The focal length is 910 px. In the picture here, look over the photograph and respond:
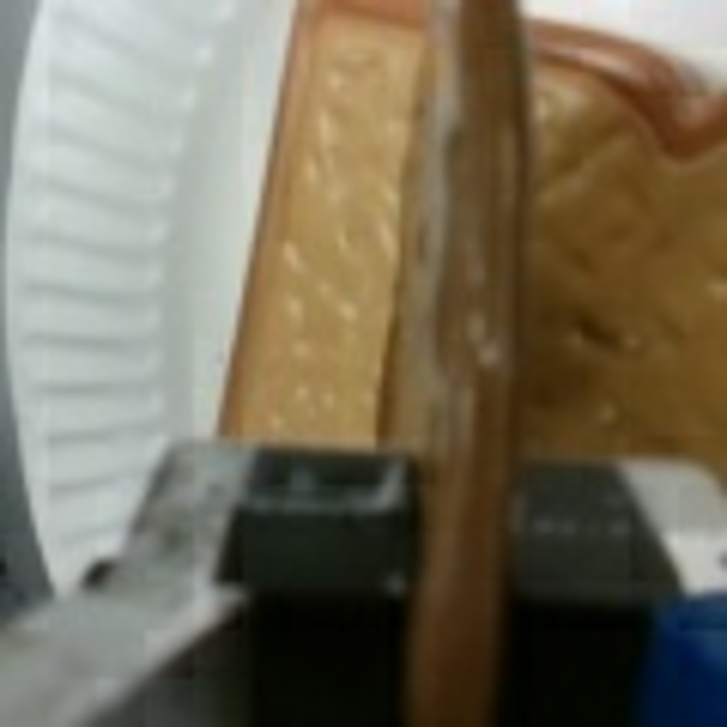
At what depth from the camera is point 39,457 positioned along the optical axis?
6.58 inches

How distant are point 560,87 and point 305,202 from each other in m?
0.04

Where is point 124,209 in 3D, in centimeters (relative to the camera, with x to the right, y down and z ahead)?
(-4.5, -3.0, 15.3)

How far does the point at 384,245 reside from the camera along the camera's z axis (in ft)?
0.39

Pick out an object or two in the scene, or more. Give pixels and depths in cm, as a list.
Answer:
- bread (336, 275): 12.4 cm
- patty (584, 287): 10.4 cm

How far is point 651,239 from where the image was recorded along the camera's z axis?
0.10 meters

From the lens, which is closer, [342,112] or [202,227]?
[342,112]

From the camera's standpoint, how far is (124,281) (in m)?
0.16

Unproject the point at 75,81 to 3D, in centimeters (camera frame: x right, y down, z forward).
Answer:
(-5.1, -5.0, 14.9)

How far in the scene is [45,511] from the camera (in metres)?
0.17

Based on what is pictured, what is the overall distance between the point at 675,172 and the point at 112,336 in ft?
0.33

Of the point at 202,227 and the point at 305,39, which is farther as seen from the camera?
the point at 202,227

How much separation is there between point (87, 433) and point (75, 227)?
3.6 cm

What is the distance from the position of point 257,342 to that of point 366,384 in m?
0.02

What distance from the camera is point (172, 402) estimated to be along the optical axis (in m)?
0.16

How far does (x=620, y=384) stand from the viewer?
0.342 ft

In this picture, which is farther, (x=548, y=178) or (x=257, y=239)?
(x=257, y=239)

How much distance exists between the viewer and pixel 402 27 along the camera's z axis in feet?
0.37
